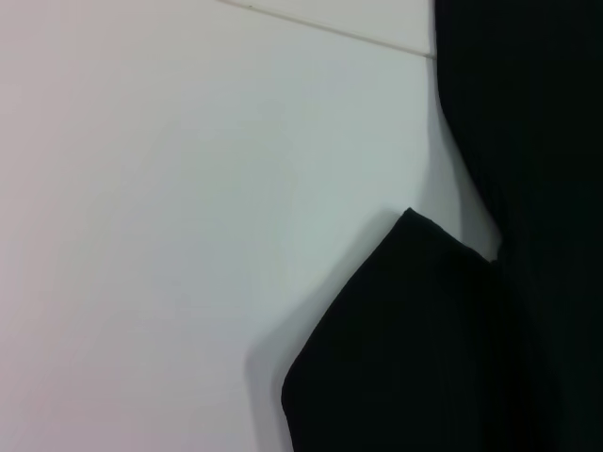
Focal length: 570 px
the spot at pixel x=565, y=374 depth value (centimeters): 23
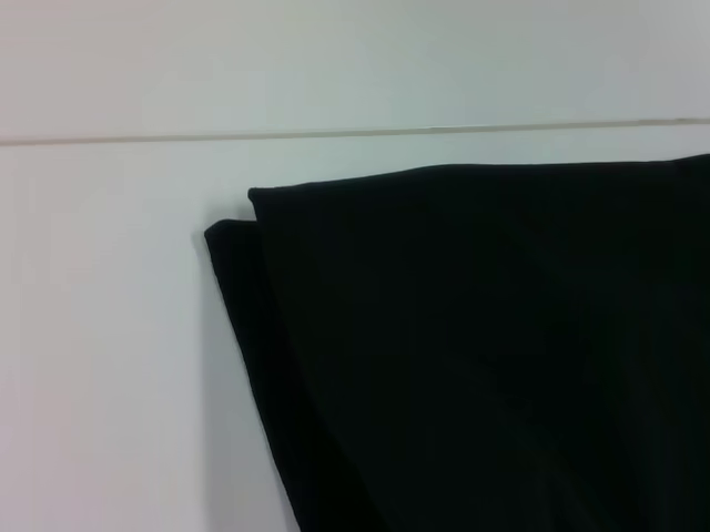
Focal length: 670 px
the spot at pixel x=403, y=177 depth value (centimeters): 32
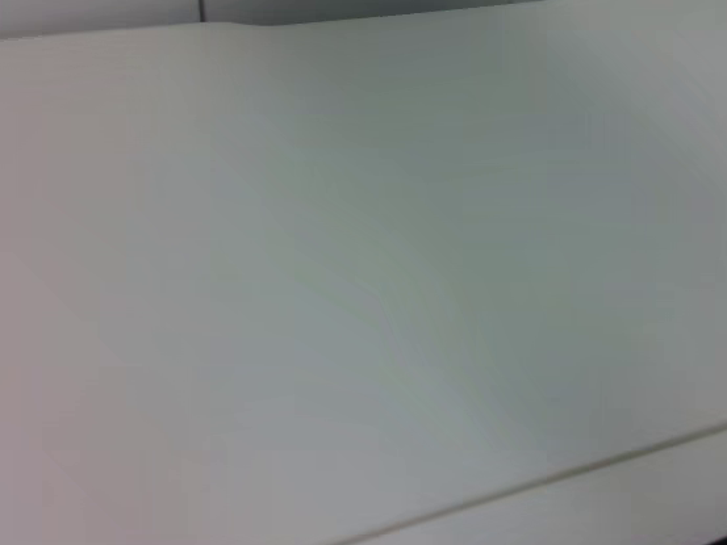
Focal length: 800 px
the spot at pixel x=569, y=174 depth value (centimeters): 55
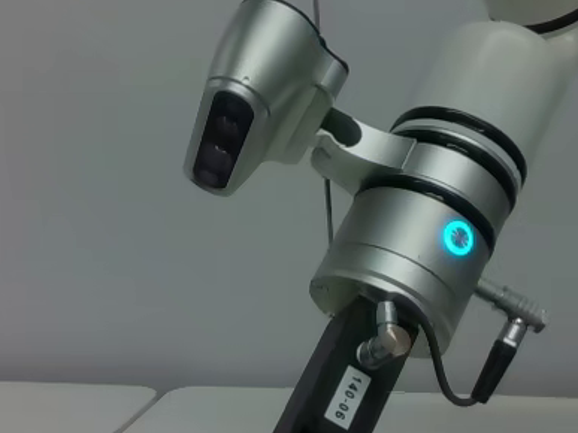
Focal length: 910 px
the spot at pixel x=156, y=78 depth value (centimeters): 81
